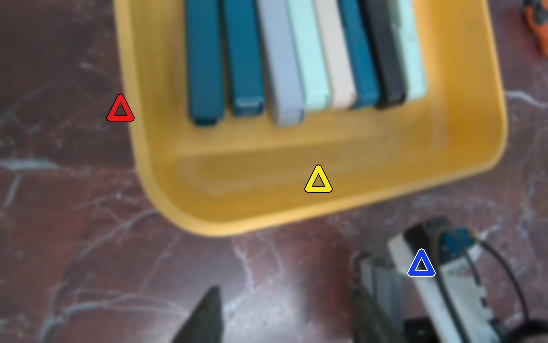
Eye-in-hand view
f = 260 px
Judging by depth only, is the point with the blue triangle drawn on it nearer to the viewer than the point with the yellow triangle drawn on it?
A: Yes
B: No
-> A
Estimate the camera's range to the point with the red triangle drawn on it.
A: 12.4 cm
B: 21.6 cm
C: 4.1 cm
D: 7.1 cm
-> B
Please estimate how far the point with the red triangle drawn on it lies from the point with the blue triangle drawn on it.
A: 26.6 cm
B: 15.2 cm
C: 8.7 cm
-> A
